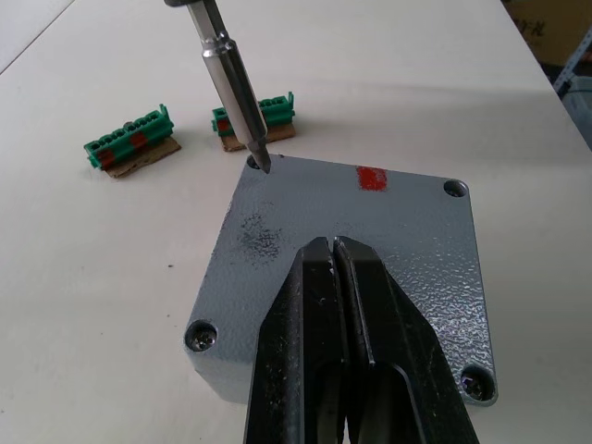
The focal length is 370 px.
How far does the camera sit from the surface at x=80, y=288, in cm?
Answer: 15.5 cm.
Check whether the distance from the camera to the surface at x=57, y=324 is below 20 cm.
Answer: Yes.
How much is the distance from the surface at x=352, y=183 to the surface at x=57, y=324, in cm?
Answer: 13.0 cm.
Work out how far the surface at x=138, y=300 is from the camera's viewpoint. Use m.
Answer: 0.153 m.
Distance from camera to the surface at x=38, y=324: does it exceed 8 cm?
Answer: Yes.
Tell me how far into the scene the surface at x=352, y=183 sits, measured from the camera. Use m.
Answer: 0.124 m.
